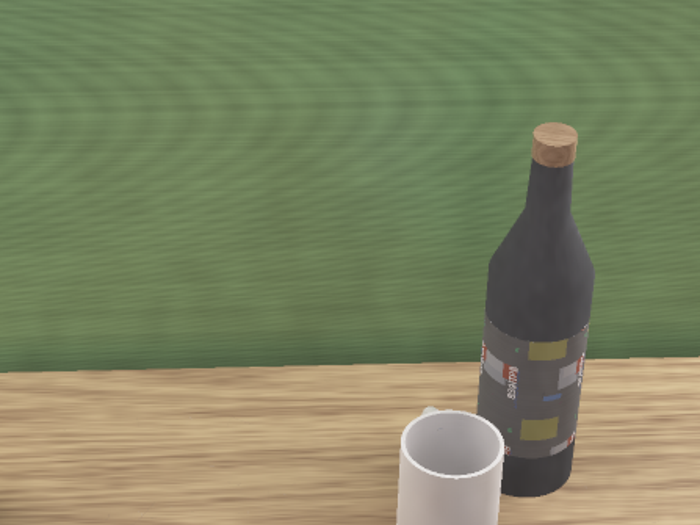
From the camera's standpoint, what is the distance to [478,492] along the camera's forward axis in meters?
1.446

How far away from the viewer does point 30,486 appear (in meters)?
1.558

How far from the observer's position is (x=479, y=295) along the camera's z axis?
1.677 m

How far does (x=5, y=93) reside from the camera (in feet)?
5.036

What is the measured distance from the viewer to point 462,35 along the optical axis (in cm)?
153.3

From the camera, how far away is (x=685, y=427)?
163.3cm

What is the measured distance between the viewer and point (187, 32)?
151.5 centimetres

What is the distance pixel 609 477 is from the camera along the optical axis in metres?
1.583

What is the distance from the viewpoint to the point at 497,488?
4.801 feet
